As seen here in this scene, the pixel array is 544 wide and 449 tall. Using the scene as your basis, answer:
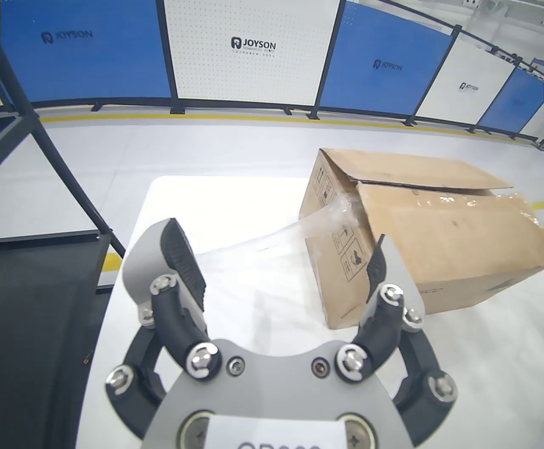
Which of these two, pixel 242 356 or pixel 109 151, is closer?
pixel 242 356

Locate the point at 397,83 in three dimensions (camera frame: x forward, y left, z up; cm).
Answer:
(222.3, -137.8, 161.5)

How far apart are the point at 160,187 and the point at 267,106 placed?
2.080 meters

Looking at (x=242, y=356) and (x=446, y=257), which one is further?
(x=446, y=257)

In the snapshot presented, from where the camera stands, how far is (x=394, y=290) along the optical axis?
84mm

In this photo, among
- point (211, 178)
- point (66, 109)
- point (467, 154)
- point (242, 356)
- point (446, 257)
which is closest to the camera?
point (242, 356)

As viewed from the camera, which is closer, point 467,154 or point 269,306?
point 269,306

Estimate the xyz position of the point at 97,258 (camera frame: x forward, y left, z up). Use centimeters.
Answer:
(53.1, 49.0, -9.3)

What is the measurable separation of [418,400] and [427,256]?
191 millimetres

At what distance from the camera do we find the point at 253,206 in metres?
0.451

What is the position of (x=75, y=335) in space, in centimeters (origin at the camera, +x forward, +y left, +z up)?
(41.1, 44.0, -24.3)

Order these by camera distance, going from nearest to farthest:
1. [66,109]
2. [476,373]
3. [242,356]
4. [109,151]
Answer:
[242,356], [476,373], [109,151], [66,109]

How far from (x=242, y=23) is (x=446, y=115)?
9.331ft

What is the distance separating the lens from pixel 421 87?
2295 mm

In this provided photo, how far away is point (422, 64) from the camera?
2093 millimetres

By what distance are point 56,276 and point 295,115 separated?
7.684 ft

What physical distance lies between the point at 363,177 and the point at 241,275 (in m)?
0.238

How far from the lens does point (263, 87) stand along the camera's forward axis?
2.009 metres

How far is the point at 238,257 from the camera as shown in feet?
1.187

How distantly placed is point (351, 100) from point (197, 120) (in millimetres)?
1715

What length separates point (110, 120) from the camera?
1.670 metres

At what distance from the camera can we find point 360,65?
201.9cm

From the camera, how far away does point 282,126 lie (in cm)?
203.4
